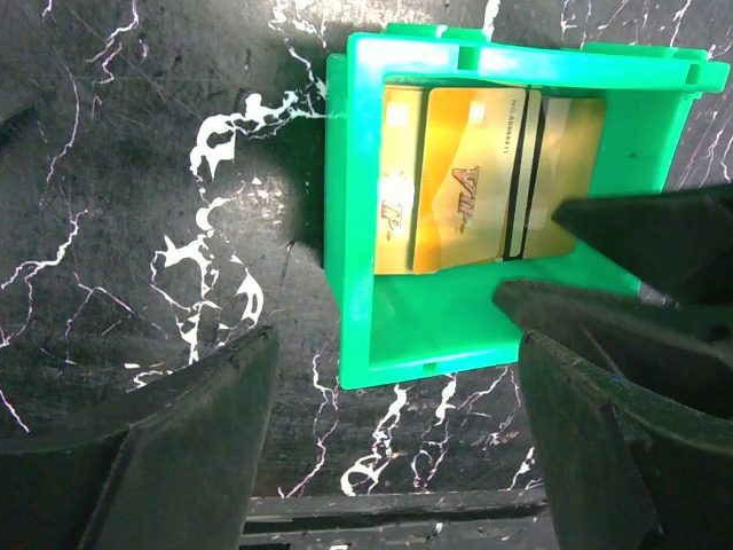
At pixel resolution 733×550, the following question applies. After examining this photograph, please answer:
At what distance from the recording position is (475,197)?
9.05 inches

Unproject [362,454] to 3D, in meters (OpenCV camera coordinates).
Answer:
(-0.002, 0.114, 0.315)

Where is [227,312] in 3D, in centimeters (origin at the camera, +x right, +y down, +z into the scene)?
(-6.7, 1.8, 24.6)

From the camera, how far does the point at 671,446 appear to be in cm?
6.3

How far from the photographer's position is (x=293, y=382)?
276mm

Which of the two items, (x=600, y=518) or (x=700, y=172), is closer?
(x=600, y=518)

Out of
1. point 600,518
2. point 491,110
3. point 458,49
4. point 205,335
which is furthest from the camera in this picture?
point 205,335

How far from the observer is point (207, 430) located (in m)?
0.101

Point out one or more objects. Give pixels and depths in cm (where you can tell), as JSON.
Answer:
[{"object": "credit cards", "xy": [478, 177], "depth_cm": 22.6}, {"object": "green bin", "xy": [345, 230]}]

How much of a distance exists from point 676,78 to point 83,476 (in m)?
0.204

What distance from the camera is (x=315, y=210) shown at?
9.26 inches

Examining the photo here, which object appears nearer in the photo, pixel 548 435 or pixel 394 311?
pixel 548 435

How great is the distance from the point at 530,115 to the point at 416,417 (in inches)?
7.60

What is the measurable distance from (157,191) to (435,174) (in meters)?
0.119

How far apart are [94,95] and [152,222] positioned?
5.3 cm

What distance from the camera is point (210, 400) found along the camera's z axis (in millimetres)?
101

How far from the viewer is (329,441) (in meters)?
0.302

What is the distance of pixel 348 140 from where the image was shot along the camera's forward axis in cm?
14.5
